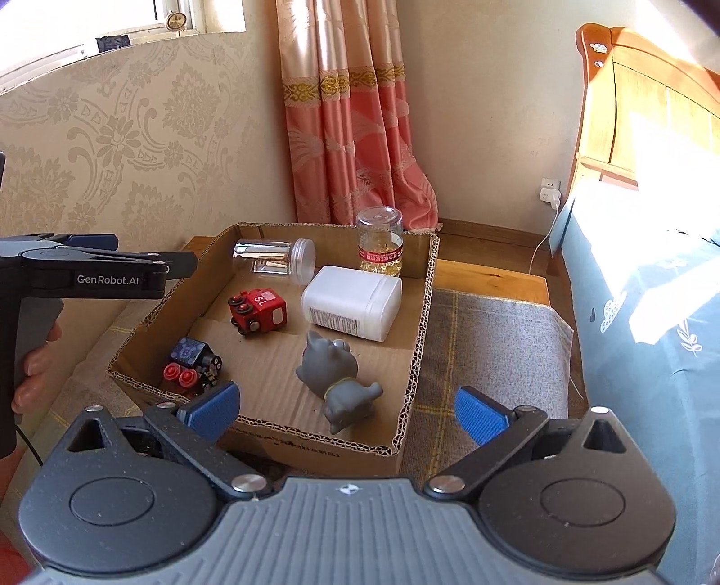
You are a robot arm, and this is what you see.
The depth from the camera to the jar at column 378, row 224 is 0.311 metres.
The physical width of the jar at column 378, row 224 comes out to 0.043 metres.
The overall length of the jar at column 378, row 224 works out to 0.067 metres.
